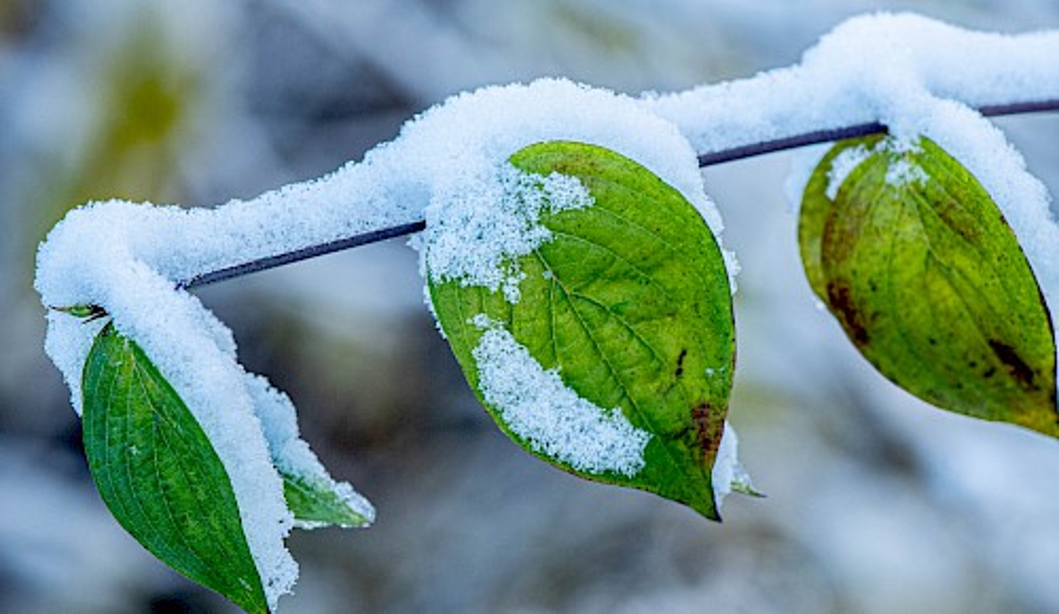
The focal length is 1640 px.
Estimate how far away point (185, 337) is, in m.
0.234
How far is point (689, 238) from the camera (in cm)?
22.0
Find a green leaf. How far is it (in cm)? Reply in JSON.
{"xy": [615, 320], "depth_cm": 22.0}
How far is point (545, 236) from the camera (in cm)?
22.2
